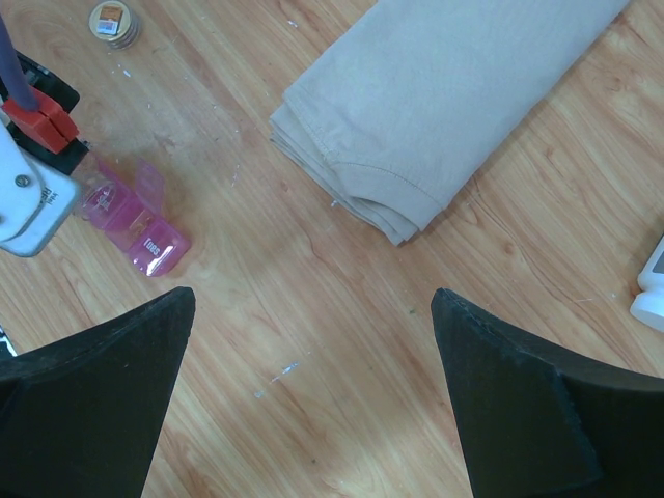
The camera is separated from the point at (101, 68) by 14.0 inches.
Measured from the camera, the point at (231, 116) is 13.4 inches away.
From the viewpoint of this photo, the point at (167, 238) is 12.2 inches away.
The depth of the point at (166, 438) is 12.4 inches.
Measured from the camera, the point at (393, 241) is 11.9 inches away.
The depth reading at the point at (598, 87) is 12.5 inches.
